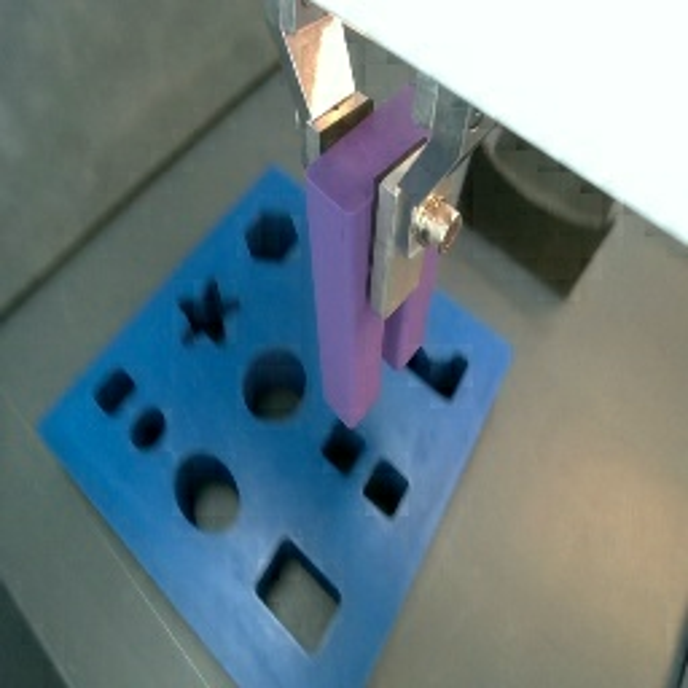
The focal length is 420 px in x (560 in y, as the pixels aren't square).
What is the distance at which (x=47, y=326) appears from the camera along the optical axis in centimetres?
35.1

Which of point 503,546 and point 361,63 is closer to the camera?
point 503,546

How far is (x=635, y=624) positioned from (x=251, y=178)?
0.42 meters

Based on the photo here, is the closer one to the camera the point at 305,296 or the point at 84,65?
the point at 305,296

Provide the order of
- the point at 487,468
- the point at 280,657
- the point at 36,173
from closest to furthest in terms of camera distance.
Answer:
the point at 280,657
the point at 487,468
the point at 36,173

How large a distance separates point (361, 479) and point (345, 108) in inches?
6.82

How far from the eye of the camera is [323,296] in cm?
15.9

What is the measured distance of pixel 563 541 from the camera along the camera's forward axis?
0.29 metres

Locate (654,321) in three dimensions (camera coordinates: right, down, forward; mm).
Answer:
(284, -17, 371)

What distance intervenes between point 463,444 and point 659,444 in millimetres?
181

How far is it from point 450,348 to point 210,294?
0.18 m

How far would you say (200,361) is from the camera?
28.7 centimetres

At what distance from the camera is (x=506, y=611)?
27.7 cm

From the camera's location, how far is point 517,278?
1.266 ft

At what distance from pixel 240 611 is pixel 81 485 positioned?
0.373 feet

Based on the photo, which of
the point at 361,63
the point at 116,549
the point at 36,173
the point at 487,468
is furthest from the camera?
the point at 361,63

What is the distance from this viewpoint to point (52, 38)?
1.167ft

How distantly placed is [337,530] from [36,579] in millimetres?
205

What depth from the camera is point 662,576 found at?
0.944 ft

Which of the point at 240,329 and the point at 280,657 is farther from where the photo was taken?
the point at 240,329

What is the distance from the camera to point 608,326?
1.206 feet

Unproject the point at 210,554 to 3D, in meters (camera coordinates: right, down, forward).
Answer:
(-0.071, 0.089, 0.239)

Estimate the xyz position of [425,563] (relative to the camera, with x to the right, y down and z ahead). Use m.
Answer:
(0.062, 0.111, 0.288)
